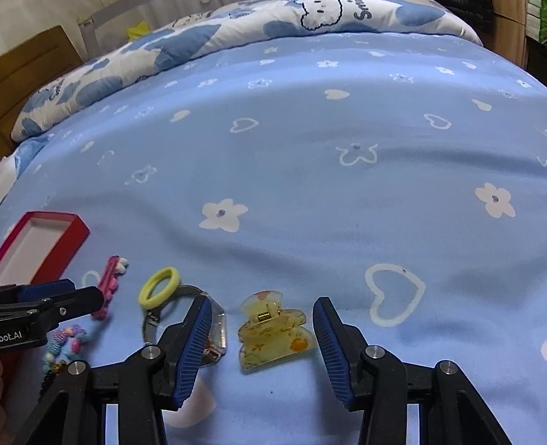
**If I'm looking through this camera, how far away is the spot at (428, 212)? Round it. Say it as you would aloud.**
Eighteen centimetres

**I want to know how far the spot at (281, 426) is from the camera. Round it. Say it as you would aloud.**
Ten centimetres

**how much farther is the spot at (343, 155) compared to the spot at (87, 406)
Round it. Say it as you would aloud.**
Nineteen centimetres

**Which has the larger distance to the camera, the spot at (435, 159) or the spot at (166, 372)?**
The spot at (435, 159)

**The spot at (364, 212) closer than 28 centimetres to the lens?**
Yes

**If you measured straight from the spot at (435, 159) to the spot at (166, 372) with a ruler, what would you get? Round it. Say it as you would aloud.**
Twenty-six centimetres

